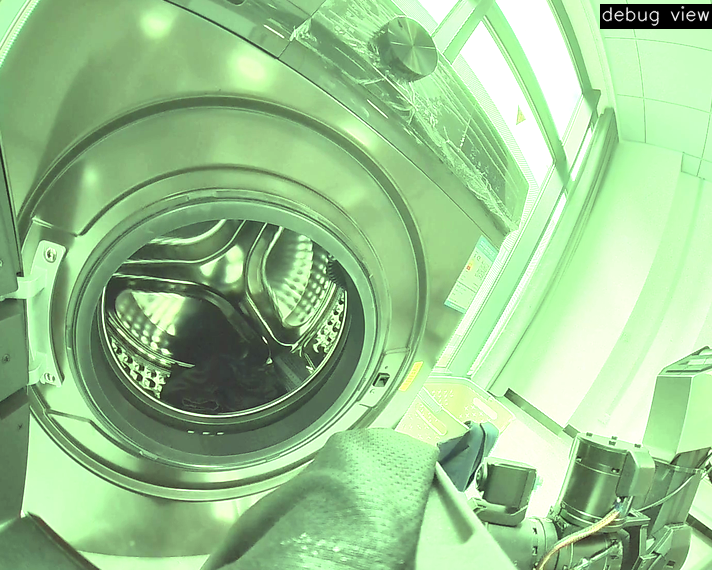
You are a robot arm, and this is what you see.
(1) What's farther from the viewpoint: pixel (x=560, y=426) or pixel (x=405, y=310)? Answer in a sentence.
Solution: Of pixel (x=560, y=426) and pixel (x=405, y=310), the one with the larger depth is pixel (x=560, y=426).
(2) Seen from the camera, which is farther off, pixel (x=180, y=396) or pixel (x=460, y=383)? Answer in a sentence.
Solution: Comparing pixel (x=180, y=396) with pixel (x=460, y=383), the object at greater depth is pixel (x=460, y=383).
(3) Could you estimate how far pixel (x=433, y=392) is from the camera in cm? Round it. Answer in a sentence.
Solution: Seen from the camera, pixel (x=433, y=392) lies at a depth of 82 cm.
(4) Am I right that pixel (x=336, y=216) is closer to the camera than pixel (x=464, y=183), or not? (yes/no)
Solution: yes
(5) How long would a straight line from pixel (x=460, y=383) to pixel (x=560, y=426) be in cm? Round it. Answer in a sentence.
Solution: A string stretched from pixel (x=460, y=383) to pixel (x=560, y=426) would measure 171 cm.
